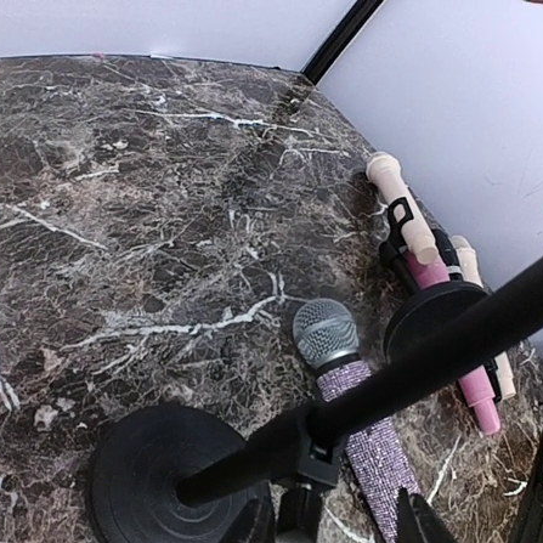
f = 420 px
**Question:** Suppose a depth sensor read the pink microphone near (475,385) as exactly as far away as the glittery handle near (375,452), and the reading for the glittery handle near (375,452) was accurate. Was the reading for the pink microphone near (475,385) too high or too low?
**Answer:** Too low.

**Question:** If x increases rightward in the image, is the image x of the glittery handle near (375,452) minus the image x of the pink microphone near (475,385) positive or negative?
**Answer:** Negative.

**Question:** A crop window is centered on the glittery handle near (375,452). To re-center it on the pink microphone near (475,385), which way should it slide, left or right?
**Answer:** Right.

